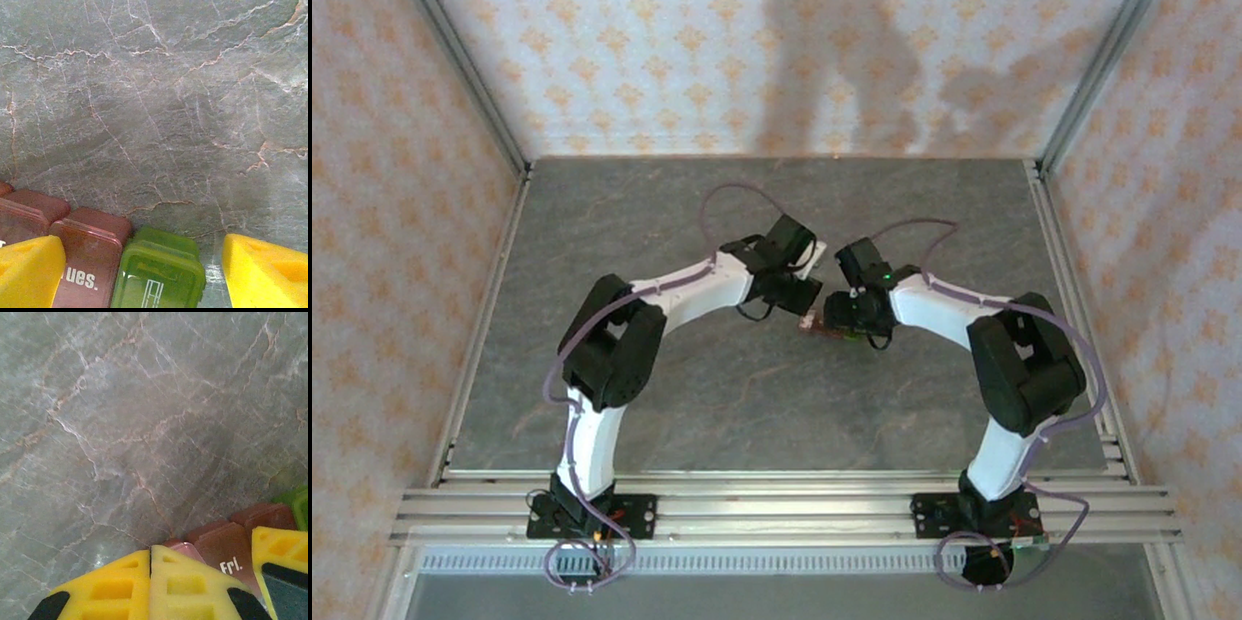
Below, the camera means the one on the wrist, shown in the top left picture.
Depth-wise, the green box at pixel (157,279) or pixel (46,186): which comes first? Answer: the green box at pixel (157,279)
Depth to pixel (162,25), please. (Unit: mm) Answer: 98mm
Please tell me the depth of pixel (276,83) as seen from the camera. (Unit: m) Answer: 0.095m
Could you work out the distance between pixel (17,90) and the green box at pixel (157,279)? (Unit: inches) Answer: 3.8in
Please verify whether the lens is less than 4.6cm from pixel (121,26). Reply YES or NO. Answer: NO
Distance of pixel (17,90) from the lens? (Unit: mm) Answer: 108mm
